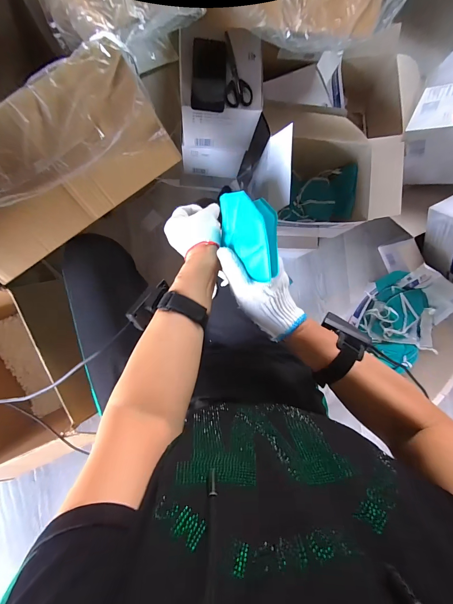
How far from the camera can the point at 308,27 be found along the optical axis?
576mm

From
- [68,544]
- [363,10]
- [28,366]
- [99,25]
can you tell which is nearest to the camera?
[68,544]

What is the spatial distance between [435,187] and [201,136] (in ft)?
2.794

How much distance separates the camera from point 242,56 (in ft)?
2.163

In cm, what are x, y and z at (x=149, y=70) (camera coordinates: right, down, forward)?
(-27.6, -83.4, 99.1)

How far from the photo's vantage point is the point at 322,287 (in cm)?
108.3

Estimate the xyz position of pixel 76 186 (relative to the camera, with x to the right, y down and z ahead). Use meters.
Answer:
(-0.253, -0.194, 0.463)

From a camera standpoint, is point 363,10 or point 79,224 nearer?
point 79,224

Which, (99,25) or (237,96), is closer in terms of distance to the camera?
(99,25)

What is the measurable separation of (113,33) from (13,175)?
0.268 metres

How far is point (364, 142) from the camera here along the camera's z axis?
27.63 inches

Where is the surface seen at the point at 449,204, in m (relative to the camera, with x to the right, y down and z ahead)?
(0.700, -0.305, 0.862)

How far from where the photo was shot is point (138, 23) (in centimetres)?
43.3

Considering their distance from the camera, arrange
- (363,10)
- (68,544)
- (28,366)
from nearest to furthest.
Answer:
1. (68,544)
2. (363,10)
3. (28,366)

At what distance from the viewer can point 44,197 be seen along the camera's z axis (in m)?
0.451

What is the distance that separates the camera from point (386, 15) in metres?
0.595

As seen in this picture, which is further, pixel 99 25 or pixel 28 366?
pixel 28 366

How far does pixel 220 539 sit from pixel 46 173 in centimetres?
52.7

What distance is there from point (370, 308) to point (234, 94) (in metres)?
0.749

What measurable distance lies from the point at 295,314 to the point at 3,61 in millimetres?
868

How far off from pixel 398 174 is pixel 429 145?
0.371 metres

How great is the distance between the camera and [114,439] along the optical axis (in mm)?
235

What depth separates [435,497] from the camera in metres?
0.202
